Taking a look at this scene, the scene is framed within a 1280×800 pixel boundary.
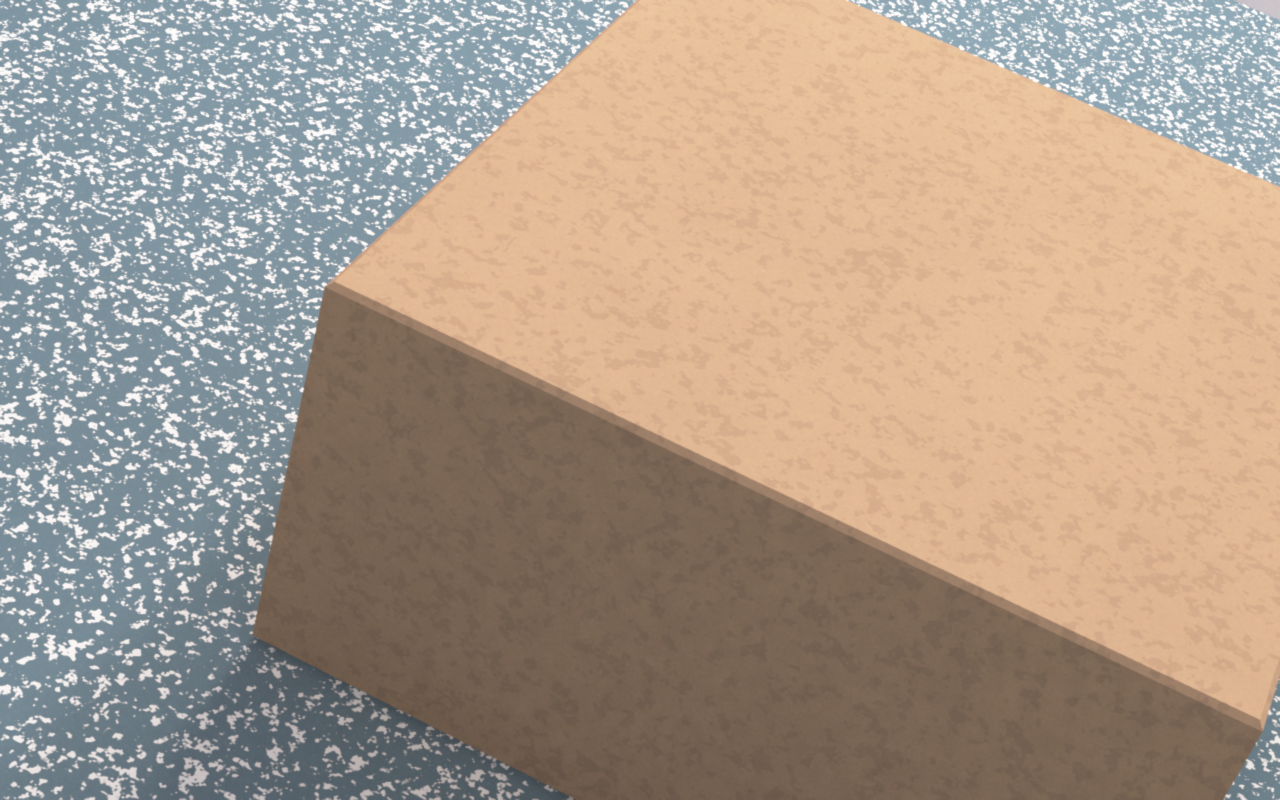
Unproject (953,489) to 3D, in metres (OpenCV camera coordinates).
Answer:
(0.038, 0.011, 0.294)

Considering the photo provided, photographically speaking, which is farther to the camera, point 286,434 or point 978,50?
point 978,50

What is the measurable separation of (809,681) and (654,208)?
0.070 metres

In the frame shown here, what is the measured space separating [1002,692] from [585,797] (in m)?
0.065

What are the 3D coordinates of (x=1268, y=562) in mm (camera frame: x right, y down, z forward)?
(78, 20, 298)

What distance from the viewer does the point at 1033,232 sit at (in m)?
0.347

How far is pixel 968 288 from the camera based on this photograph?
1.084 ft

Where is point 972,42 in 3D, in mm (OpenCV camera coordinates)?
(73, -78, 528)

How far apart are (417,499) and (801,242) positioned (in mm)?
65

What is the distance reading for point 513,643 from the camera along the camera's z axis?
31.3 cm

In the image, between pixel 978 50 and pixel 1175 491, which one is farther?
pixel 978 50

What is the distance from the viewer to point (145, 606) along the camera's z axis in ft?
1.089

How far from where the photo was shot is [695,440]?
28.9 centimetres

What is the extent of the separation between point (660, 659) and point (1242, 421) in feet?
0.280

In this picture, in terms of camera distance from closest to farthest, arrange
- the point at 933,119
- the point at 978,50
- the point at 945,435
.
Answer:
1. the point at 945,435
2. the point at 933,119
3. the point at 978,50

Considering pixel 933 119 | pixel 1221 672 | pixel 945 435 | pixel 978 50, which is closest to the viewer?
pixel 1221 672

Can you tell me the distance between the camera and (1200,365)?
1.082 ft

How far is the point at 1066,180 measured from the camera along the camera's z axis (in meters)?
0.361

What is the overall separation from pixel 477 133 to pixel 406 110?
0.046ft

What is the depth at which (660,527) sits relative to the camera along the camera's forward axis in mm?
294

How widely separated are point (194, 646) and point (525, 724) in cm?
4.7

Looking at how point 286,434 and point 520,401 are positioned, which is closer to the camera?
point 520,401

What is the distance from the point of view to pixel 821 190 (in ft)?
1.119
